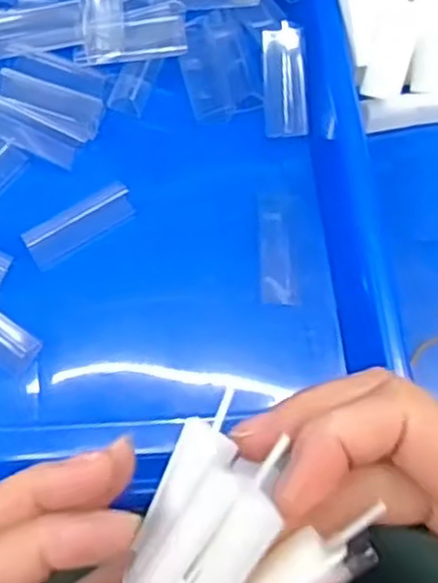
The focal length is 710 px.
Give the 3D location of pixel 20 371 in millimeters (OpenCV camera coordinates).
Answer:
(-91, 37, 321)

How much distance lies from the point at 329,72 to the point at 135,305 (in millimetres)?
146

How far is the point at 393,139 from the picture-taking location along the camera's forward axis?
0.36 m

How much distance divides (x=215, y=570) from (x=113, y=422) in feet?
0.41

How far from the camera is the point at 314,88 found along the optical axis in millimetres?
351

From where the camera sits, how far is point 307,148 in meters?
0.35

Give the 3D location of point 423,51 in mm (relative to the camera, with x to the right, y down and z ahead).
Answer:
(97, -115, 348)

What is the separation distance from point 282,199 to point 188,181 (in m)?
0.05

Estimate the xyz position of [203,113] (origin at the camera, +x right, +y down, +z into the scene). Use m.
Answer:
(-0.007, -0.088, 0.348)

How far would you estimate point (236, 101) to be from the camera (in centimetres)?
34.9

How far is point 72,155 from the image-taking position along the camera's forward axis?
1.111ft

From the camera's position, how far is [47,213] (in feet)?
1.10

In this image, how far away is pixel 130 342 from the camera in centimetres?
33.3

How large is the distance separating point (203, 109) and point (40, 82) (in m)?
0.08

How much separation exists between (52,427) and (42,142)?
13.5 cm

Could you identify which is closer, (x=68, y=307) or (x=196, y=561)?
(x=196, y=561)

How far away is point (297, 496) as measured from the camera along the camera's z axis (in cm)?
20.8

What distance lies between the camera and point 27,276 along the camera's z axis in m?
0.33

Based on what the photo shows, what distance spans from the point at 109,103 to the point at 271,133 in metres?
0.08

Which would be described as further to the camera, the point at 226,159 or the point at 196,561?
the point at 226,159

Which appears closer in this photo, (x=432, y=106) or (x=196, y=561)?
(x=196, y=561)
